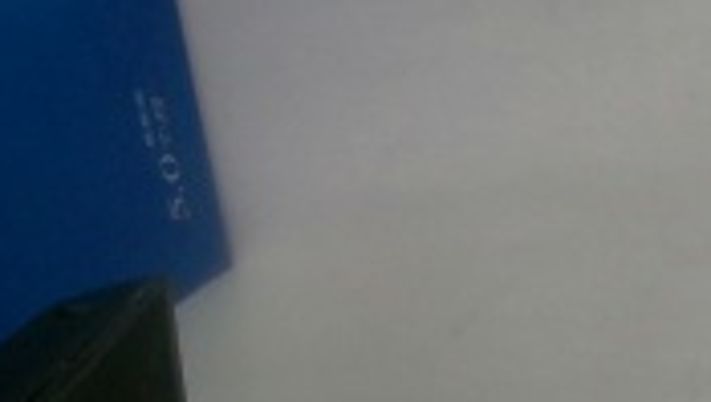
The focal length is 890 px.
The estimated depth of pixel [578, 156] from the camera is 23.5 cm.
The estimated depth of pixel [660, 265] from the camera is 23.6 cm.
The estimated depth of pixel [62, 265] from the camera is 17.7 cm.
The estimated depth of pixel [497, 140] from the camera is 23.9 cm.
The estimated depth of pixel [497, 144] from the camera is 23.9 cm.
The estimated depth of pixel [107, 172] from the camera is 19.8 cm.
